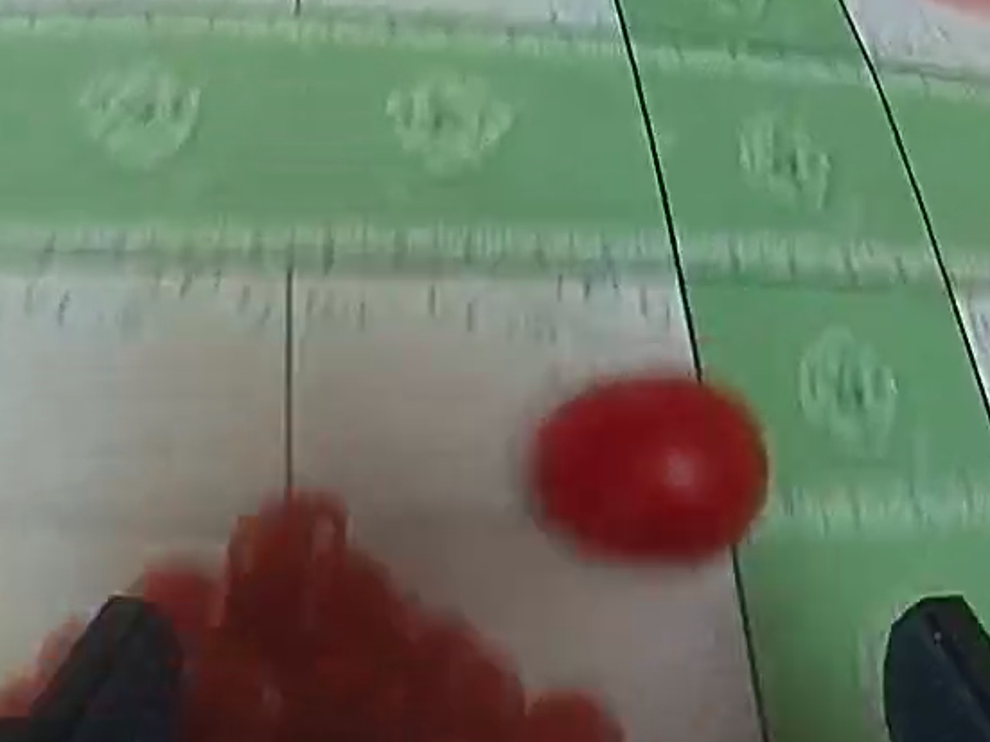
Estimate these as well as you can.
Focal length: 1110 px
Does the width of the red tomato at pixel (651, 468) fall short of 2.2 centimeters? (yes/no)
no
Which way does the red tomato at pixel (651, 468) need to move, left or right, to be horizontally centred in the photo?
left
